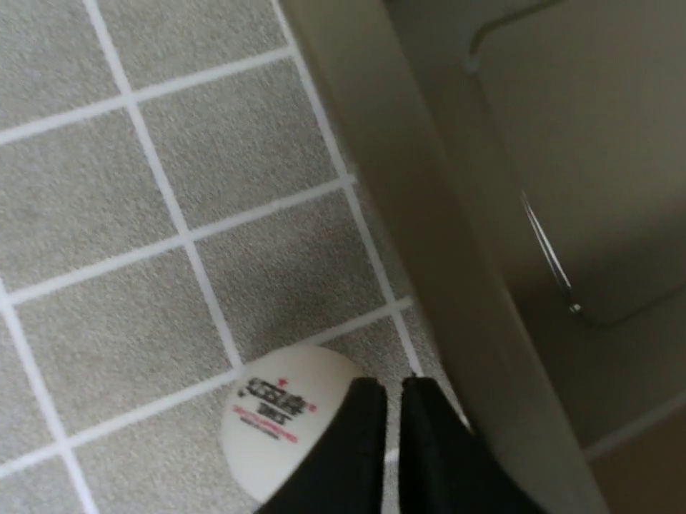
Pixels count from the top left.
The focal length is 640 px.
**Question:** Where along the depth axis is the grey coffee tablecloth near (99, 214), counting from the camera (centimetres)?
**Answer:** 17.4

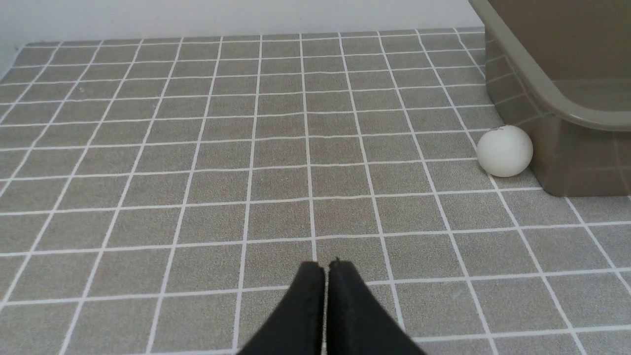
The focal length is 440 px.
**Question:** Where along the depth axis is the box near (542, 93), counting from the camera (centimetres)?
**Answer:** 29.5

